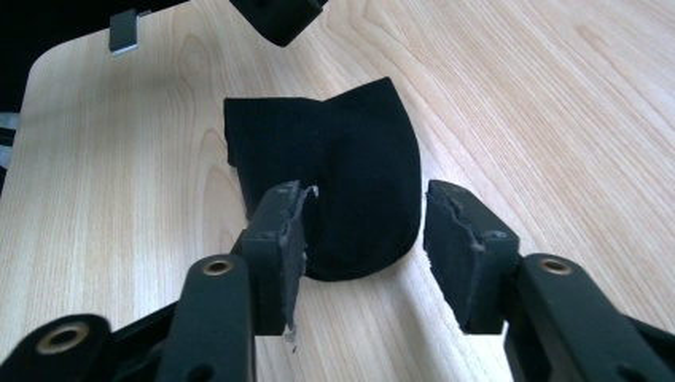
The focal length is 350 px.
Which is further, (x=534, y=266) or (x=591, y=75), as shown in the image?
(x=591, y=75)

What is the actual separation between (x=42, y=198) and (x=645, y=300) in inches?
11.45

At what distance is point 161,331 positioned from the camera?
64 millimetres

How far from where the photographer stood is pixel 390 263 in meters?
0.146

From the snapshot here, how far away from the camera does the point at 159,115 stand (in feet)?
0.700

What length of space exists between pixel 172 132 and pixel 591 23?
25.3 centimetres

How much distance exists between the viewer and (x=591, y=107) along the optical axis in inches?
6.76

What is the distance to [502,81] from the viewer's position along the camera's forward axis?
0.616 ft

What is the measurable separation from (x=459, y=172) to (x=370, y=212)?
0.175 ft

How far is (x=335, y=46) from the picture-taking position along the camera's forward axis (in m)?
0.221

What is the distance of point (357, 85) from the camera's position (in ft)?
0.662

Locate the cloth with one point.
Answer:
(335, 150)

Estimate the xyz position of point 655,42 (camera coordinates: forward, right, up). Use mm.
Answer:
(186, 172, 80)

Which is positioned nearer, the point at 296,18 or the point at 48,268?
the point at 296,18

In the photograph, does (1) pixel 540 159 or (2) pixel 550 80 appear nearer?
(1) pixel 540 159

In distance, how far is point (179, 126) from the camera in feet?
0.677

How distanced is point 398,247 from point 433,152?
5.6 cm

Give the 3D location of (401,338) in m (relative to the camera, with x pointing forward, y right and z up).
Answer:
(0.133, 0.025, -0.057)
